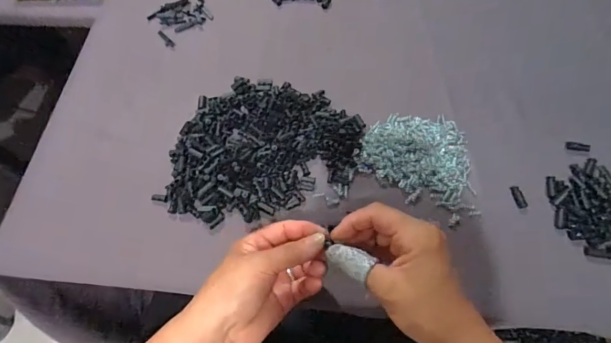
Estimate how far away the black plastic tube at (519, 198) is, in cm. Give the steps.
Opposite edges: (513, 185), (523, 208)
Actual size ≈ 2.7 cm
Size in the image = √((523 − 513)² + (208 − 185)²) = 25 px
Focal length ≈ 390 px
Depth = focal length × actual size / size in the image = 390 × 2.7 / 25 = 42.1 cm
